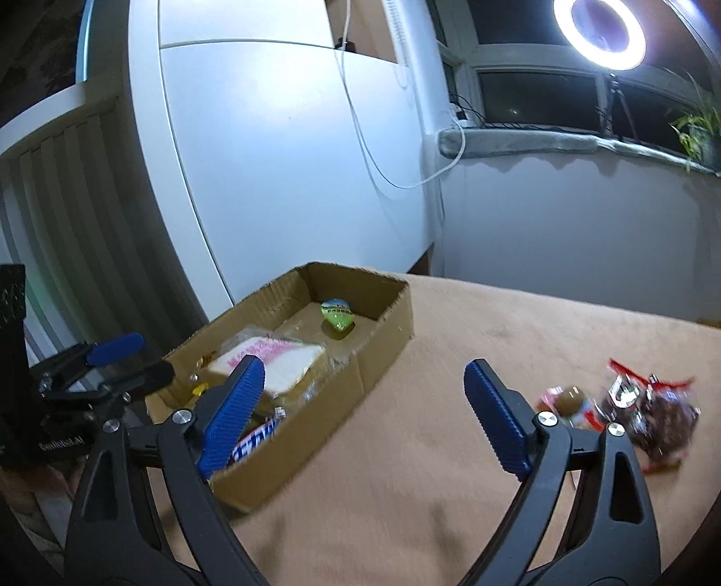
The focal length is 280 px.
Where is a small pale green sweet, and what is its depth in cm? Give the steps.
Position in the image: (336, 312)
Edge pixels: (330, 299), (345, 330)
Apparent size = sqrt((345 - 330)**2 + (330 - 299)**2) = 34 px
Physical size ~ 4.1 cm
Distance = focal length * physical size / apparent size = 280 * 4.1 / 34 = 33.8 cm
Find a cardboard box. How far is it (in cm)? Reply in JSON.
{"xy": [286, 308], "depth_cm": 35.4}
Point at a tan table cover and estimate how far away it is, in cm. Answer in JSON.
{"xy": [404, 497], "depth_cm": 15.0}
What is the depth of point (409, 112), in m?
0.585
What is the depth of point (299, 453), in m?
0.175
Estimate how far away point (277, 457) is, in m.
0.156
